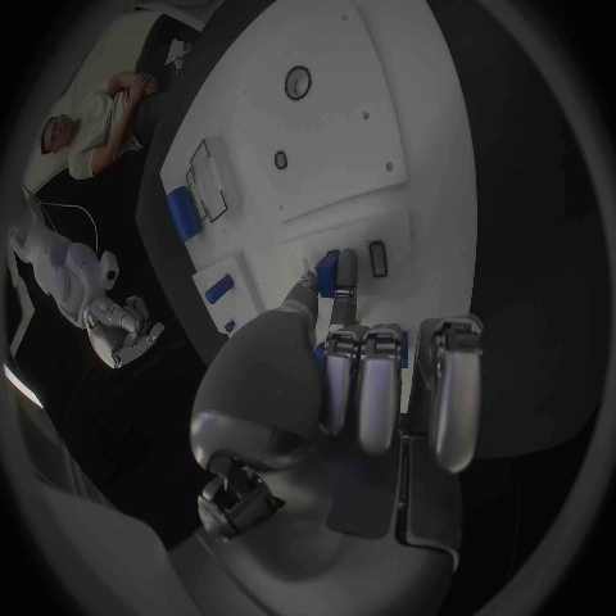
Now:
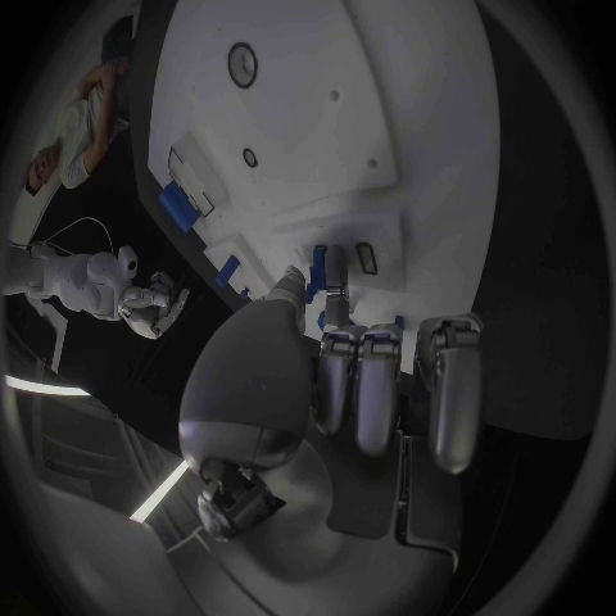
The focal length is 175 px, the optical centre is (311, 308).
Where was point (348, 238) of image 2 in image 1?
[362, 238]
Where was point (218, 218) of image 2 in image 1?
[221, 233]
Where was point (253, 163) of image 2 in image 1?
[282, 165]
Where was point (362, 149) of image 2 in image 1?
[382, 155]
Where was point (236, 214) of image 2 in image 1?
[243, 228]
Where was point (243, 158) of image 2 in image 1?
[273, 161]
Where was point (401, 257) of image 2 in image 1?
[410, 251]
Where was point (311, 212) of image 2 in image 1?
[326, 220]
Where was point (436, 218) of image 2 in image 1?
[436, 215]
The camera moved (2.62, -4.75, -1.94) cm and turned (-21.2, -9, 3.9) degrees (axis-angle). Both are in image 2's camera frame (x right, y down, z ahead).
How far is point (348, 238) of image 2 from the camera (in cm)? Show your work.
In image 1: (362, 238)
Lens distortion: too large to triangulate
Depth ≈ 11.1 cm
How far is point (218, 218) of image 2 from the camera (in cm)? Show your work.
In image 1: (221, 233)
Lens distortion: too large to triangulate
Depth ≈ 19.8 cm
